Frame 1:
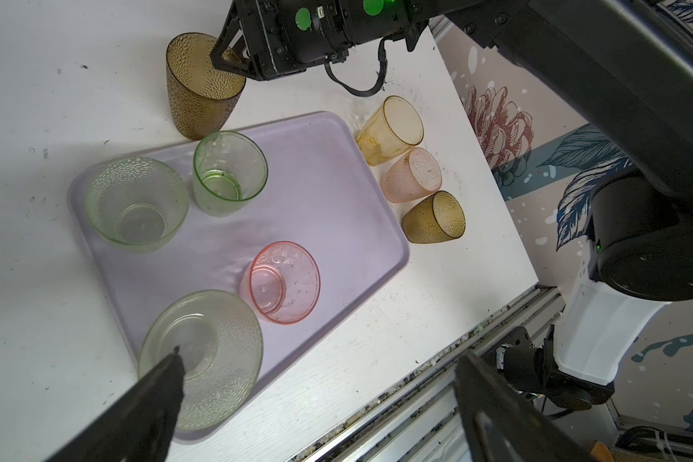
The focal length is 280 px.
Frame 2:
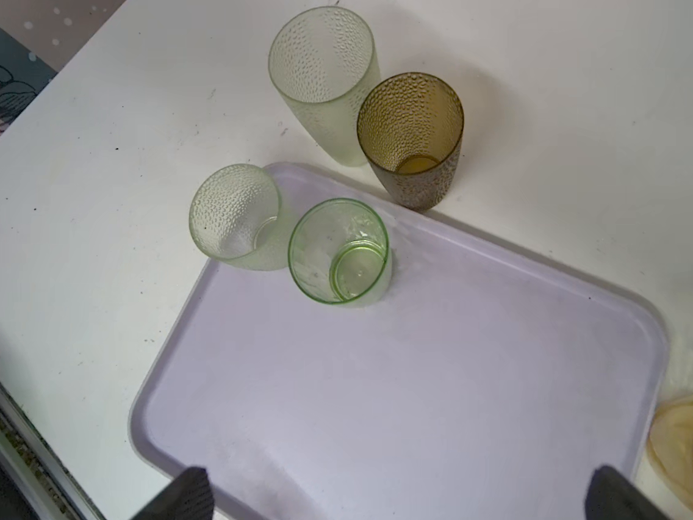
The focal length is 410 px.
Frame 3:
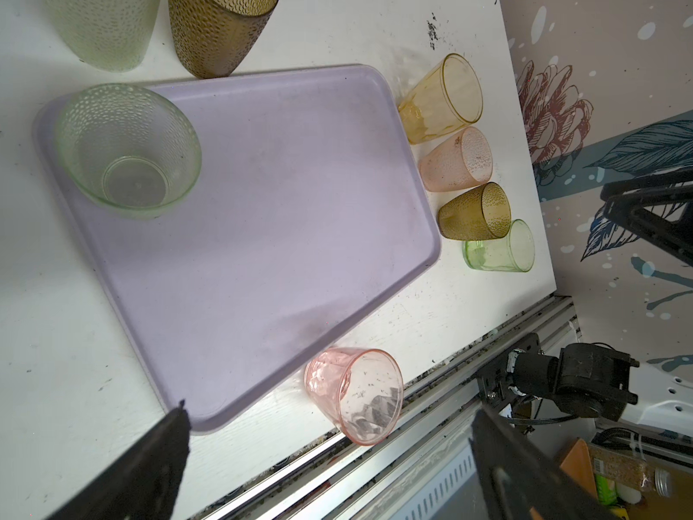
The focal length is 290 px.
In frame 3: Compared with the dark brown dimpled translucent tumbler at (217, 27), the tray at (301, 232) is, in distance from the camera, farther.
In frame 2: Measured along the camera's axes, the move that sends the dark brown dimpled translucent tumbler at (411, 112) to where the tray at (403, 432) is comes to 0.006 m to the left, 0.240 m down and 0.005 m back.
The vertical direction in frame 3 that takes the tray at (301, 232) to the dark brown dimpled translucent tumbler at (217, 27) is up.
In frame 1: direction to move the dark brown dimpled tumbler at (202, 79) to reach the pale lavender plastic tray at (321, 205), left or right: right
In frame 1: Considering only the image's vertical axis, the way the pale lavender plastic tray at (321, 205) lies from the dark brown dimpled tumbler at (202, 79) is down.
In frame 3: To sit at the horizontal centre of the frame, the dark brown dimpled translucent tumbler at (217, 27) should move right.
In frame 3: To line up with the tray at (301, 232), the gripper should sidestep left.
